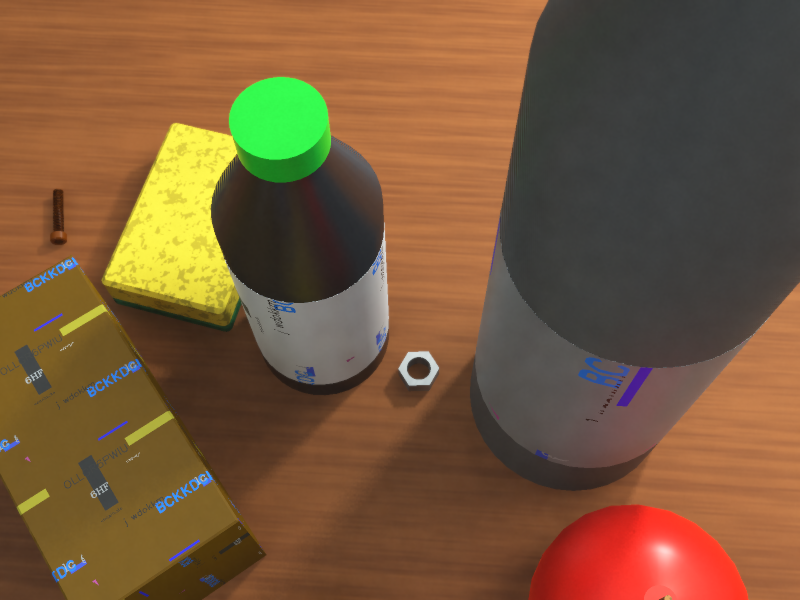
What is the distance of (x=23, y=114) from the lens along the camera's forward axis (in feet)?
1.633

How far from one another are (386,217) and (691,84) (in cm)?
29.2

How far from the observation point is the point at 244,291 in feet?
1.150

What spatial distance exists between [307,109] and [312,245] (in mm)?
48

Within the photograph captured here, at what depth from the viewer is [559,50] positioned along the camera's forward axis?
0.211 metres

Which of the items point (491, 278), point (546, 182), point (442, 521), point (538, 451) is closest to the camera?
point (546, 182)

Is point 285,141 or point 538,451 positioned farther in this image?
point 538,451

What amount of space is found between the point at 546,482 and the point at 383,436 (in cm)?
7.4

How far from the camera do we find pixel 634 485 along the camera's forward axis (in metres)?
0.415

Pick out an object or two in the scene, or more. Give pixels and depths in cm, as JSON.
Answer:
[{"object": "nut", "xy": [418, 359], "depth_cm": 43.4}, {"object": "sponge", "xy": [177, 236], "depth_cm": 44.0}]

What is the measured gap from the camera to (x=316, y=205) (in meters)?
0.307

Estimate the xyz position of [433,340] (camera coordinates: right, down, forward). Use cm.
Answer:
(1.6, 1.9, 44.4)

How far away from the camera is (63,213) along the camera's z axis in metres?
0.469

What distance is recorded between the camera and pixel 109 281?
1.415 ft

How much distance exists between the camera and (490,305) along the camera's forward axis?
1.077 ft

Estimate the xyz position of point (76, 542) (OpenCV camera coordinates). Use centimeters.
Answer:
(-11.4, 8.5, 33.4)

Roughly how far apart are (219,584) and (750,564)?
0.730ft

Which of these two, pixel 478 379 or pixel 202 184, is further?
pixel 202 184
